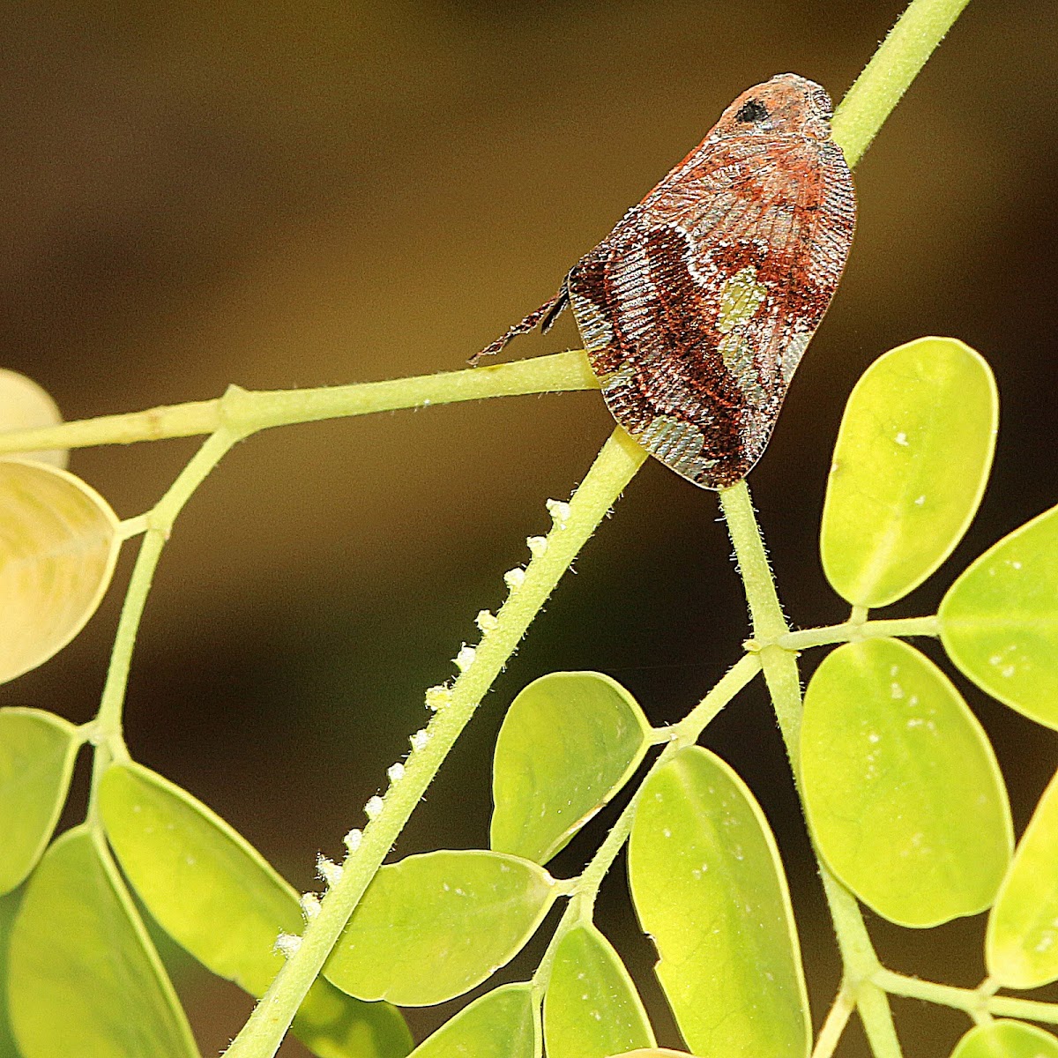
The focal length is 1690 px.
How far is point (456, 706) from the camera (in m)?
0.064
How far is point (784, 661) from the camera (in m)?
0.065
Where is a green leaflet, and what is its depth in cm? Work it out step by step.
Location: (903, 785)
Endpoints: (850, 644), (951, 916)
Size in the image = √((951 − 850)² + (916 − 644)²) = 290 px
True size ≈ 1.1 cm
Distance from the camera = focal length × true size / size in the image = 1690 × 1.1 / 290 = 6.4 cm
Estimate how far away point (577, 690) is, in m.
0.068
